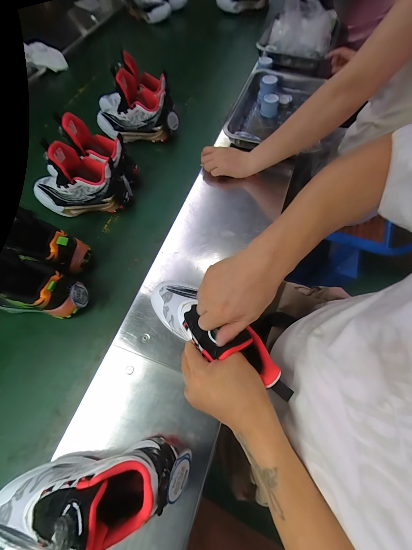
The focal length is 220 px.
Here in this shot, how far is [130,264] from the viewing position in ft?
1.71

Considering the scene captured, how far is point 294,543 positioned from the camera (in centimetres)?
22.0

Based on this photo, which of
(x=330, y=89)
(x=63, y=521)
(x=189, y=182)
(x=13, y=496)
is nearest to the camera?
(x=63, y=521)

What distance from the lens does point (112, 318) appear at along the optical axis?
1.533ft

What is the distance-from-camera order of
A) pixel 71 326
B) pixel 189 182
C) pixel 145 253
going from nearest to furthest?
pixel 71 326 < pixel 145 253 < pixel 189 182

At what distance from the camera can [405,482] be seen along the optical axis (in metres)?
0.16

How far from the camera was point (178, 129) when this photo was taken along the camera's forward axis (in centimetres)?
67.1

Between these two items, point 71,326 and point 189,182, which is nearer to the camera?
point 71,326

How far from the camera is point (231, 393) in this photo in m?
0.26

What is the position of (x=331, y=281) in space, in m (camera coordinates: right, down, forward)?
(0.538, 0.027, 0.935)

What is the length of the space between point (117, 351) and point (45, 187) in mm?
456

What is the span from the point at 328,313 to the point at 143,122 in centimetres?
70.1

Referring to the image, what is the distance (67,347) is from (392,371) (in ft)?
1.70

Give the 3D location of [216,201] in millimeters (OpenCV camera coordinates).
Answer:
(27, -184, 546)

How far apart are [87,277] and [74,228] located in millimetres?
157

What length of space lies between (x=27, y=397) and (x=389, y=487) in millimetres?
546

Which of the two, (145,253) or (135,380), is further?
(145,253)

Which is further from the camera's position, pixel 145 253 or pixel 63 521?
pixel 145 253

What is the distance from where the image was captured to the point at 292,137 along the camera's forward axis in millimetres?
461

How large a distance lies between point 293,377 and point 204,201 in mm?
426

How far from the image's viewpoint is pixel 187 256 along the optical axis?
19.20 inches

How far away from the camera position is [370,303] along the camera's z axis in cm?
29.2

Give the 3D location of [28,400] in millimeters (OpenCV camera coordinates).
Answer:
(-336, 237, 413)
